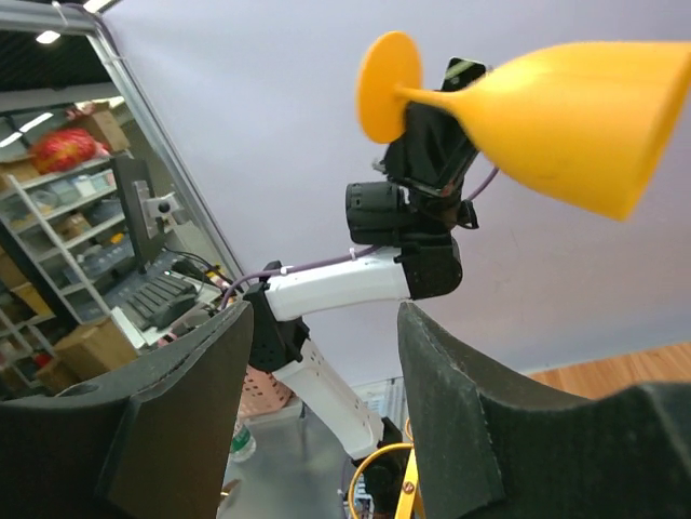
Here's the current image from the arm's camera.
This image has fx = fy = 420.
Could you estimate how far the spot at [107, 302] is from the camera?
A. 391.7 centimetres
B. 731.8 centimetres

A

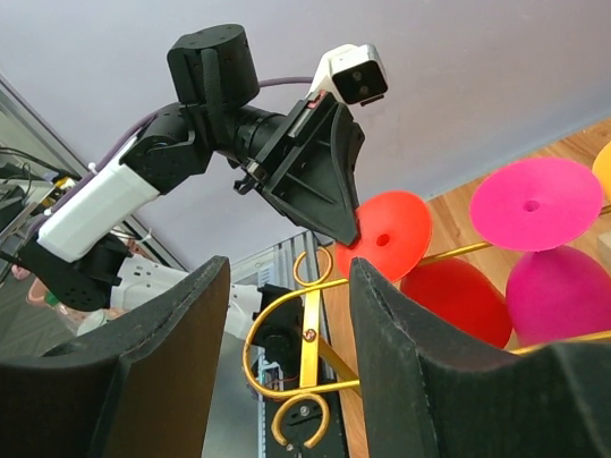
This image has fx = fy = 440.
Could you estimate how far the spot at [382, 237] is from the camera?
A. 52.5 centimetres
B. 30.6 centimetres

B

